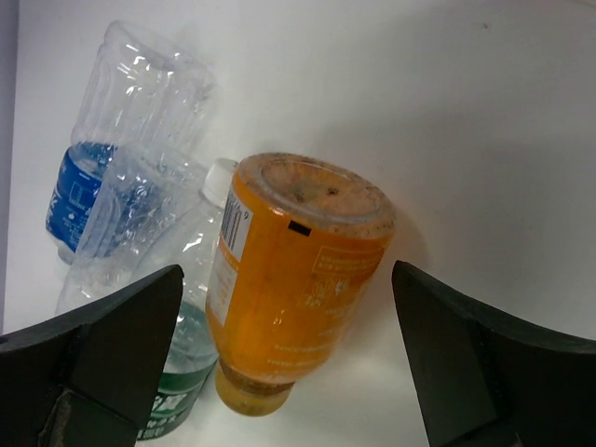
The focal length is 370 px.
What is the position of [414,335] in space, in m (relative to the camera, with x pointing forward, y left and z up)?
(0.123, -0.039, -0.037)

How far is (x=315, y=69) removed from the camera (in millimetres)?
197

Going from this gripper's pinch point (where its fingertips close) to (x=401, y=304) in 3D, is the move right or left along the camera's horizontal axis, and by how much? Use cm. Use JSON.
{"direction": "right", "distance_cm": 4.4}

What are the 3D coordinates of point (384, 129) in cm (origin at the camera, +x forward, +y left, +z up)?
(16.9, -3.9, 4.4)

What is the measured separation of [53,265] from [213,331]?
370mm

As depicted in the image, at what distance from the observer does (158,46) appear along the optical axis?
30.5 centimetres

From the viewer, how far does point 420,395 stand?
4.67 inches

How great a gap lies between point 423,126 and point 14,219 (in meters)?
0.602

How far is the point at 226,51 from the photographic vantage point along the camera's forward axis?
245 millimetres

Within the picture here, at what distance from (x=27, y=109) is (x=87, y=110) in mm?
380

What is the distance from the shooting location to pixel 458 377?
0.089 meters

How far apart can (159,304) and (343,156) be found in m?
0.108

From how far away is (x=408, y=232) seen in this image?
15.9cm

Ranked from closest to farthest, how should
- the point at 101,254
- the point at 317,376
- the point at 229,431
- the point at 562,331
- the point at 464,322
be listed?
the point at 464,322 < the point at 562,331 < the point at 317,376 < the point at 229,431 < the point at 101,254

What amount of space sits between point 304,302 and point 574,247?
9.2 centimetres

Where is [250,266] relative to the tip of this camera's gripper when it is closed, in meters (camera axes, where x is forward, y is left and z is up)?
(-0.026, 0.011, 0.006)

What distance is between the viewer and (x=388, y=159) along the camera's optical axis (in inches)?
6.55

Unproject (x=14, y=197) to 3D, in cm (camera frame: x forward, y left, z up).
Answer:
(53.9, 42.3, 4.2)

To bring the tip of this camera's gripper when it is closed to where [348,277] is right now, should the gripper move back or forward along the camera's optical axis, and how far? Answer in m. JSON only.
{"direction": "back", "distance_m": 0.024}

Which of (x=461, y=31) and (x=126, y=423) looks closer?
(x=126, y=423)

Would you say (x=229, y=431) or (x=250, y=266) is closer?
(x=250, y=266)

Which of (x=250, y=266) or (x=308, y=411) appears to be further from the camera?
(x=308, y=411)

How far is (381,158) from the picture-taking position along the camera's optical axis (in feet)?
0.554

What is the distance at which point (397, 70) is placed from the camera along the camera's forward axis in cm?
16.7

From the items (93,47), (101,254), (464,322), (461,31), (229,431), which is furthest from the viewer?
(93,47)

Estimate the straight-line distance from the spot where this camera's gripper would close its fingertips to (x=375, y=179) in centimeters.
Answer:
6.1

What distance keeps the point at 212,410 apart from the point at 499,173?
210mm
